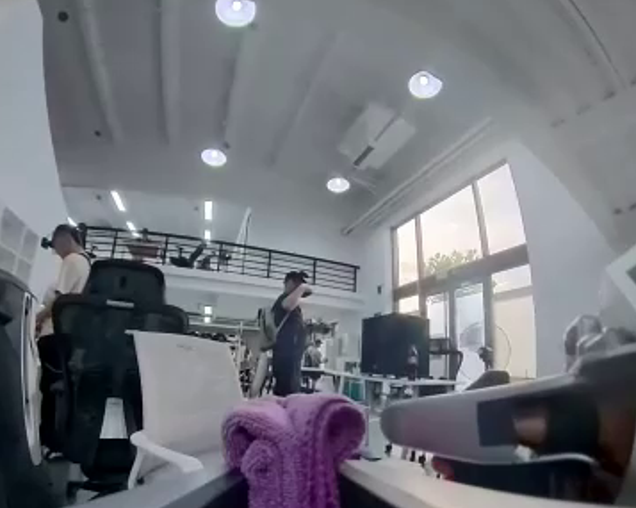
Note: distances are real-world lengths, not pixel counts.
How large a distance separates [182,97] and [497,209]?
6.117m

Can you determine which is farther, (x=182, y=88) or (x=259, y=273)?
(x=259, y=273)

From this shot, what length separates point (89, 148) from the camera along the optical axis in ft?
15.799

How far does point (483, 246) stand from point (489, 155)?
1581mm

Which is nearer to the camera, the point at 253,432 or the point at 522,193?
the point at 253,432

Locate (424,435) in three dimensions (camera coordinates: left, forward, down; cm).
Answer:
(-5.3, 10.3, 8.1)

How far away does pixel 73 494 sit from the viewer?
0.650m

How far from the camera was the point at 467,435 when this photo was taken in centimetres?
9.0

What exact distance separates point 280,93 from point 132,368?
5.625 meters

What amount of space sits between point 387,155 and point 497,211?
243.7 cm

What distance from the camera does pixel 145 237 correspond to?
568.4 cm

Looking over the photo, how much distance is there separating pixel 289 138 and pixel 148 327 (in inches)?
231.41

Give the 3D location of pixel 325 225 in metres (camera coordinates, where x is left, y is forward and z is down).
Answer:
(-0.192, 7.359, -0.762)

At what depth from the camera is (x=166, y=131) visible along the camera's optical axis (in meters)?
5.421

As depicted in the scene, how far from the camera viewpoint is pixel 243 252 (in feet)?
21.825

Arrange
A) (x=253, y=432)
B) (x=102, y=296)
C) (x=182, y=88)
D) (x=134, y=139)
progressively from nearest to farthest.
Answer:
(x=253, y=432)
(x=102, y=296)
(x=182, y=88)
(x=134, y=139)

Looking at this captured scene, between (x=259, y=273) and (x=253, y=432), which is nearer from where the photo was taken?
(x=253, y=432)

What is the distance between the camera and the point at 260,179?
6.780m

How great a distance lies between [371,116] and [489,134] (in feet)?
6.629

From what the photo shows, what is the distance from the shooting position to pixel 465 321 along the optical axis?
4530 millimetres

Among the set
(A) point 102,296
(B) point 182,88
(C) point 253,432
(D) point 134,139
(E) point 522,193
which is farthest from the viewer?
(D) point 134,139

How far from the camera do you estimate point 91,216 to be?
212.66 inches

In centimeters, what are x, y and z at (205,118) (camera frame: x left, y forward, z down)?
(225.9, 544.3, -297.4)
